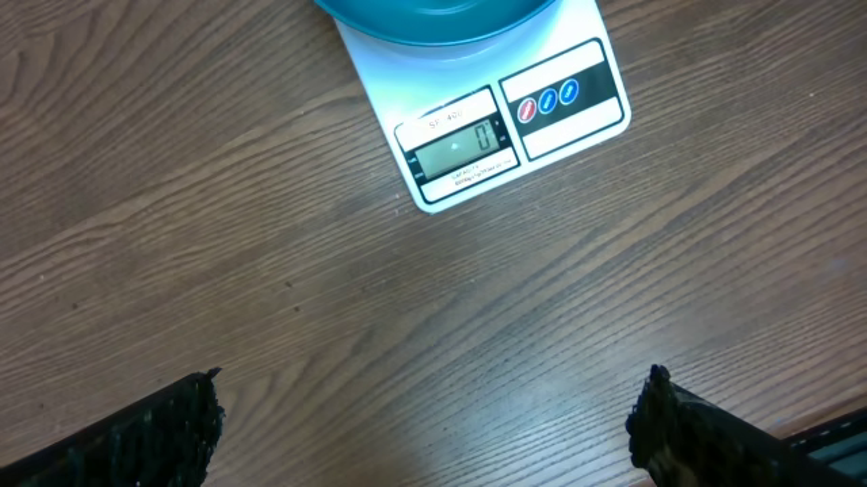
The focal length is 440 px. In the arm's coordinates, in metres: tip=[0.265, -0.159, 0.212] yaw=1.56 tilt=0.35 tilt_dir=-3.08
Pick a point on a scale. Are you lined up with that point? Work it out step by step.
Scale: at (492, 106)
Spot straight below the gripper: (441, 260)
Offset right in the image ≈ 0.031 m
Offset up in the image ≈ 0.103 m
Image right, in the arm's axes = (cos(yaw), sin(yaw)) = (cos(1.56), sin(1.56)) = (0.011, 1.000)
Image up, in the arm's axes = (-sin(yaw), cos(yaw)) = (-1.000, 0.011)
Move = offset right × image right + offset up × image up = 0.031 × (0.011, 1.000) + 0.103 × (-1.000, 0.011) = (-0.103, 0.032) m
New position = tip + move = (0.265, -0.159) + (-0.103, 0.032) = (0.162, -0.127) m
Distance to move = √((-0.103)² + 0.032²) = 0.108 m
Lined up (within 0.02 m)? 0.108 ≥ 0.02, so no
